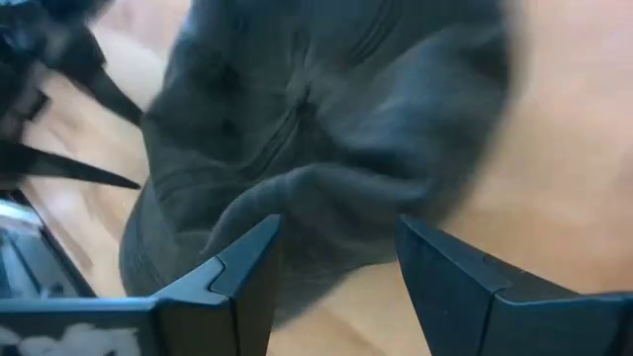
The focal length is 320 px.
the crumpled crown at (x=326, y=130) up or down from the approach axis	up
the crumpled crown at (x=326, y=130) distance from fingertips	7.3 cm
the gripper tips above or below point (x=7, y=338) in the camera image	above
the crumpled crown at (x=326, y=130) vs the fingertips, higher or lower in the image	higher
